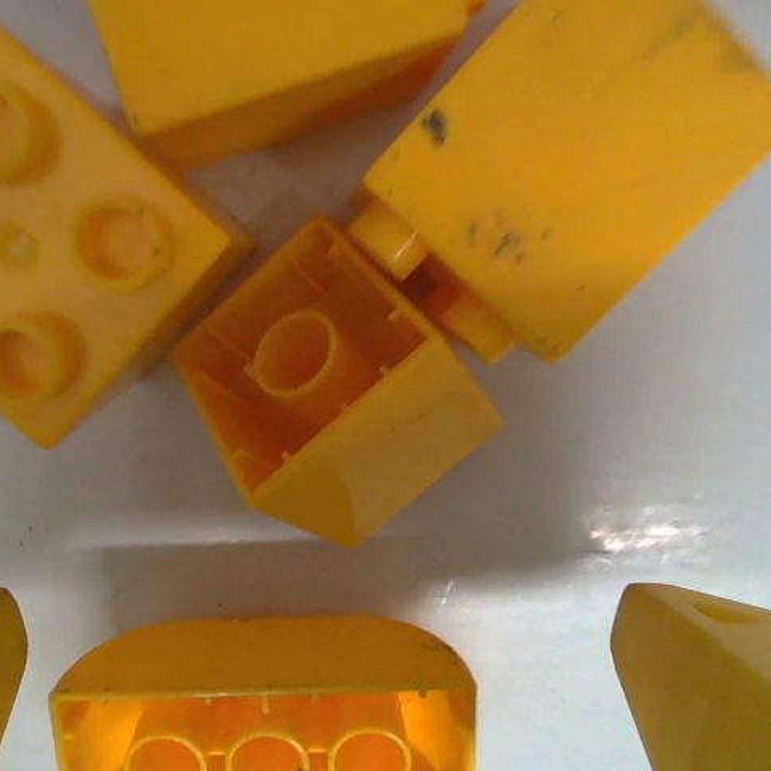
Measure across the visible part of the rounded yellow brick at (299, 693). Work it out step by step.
True size ≈ 6.5 cm
Edges: (52, 693), (476, 693)
Apparent size = 476 - 52 = 424 px
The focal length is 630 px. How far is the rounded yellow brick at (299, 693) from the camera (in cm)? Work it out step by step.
Distance from the camera = focal length · true size / apparent size = 630 · 6.5 / 424 = 9.7 cm
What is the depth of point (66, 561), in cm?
11.4
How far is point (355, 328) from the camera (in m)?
0.088
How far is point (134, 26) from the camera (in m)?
0.068
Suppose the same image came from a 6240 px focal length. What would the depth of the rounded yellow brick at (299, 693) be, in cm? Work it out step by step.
Distance from the camera = focal length · true size / apparent size = 6240 · 6.5 / 424 = 95.7 cm
